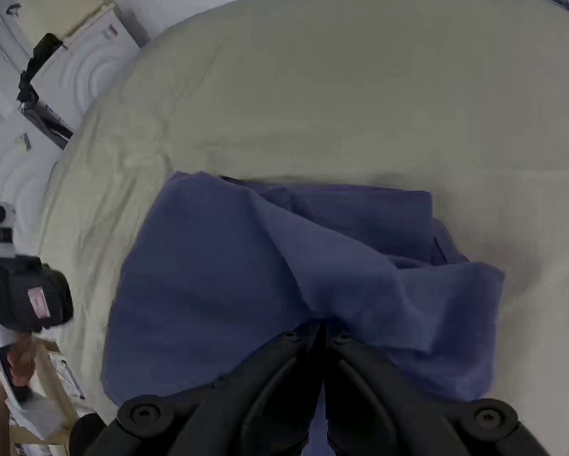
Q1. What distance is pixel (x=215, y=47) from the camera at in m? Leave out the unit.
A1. 0.338

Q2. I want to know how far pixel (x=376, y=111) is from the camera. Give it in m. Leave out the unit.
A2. 0.150

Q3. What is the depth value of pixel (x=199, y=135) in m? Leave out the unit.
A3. 0.214

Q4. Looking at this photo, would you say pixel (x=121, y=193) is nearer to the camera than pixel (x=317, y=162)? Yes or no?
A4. No

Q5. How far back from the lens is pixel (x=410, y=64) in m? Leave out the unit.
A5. 0.158

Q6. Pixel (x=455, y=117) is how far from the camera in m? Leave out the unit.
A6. 0.125

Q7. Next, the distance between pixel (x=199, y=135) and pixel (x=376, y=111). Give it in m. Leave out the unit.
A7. 0.165

